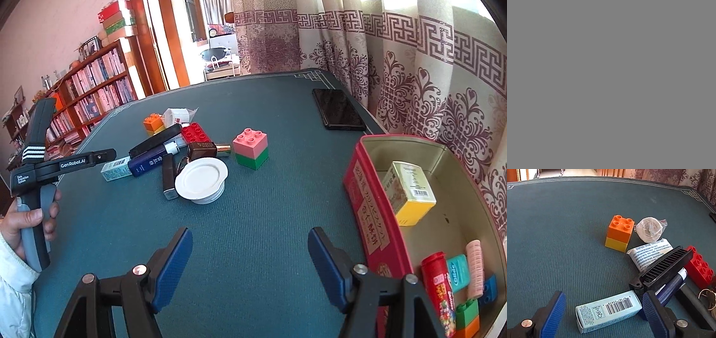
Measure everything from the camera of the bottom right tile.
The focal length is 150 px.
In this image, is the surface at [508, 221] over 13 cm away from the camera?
yes
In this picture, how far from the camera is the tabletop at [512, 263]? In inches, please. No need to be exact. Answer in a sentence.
The tabletop at [512, 263] lies at roughly 7 in from the camera.
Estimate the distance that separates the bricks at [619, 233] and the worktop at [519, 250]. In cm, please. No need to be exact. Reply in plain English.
Straight-line distance, the bricks at [619, 233] to the worktop at [519, 250]: 15 cm.
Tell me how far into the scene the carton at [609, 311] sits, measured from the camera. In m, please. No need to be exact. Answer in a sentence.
Along the camera's viewing axis, the carton at [609, 311] is 0.14 m out.
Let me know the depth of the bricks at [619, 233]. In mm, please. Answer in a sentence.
The estimated depth of the bricks at [619, 233] from the camera is 203 mm.
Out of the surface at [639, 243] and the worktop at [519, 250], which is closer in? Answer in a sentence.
Comparing how far the surface at [639, 243] and the worktop at [519, 250] are from the camera, the nearer is the worktop at [519, 250].
